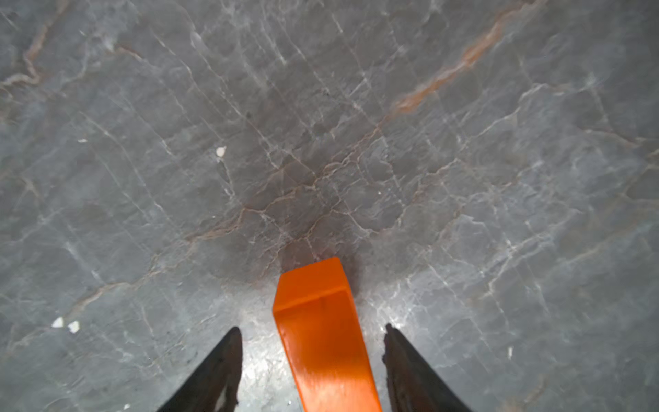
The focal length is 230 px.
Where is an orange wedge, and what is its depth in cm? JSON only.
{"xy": [314, 311], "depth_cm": 8.4}
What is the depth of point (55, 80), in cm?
9.7
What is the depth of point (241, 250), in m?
0.111
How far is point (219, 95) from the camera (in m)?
0.101
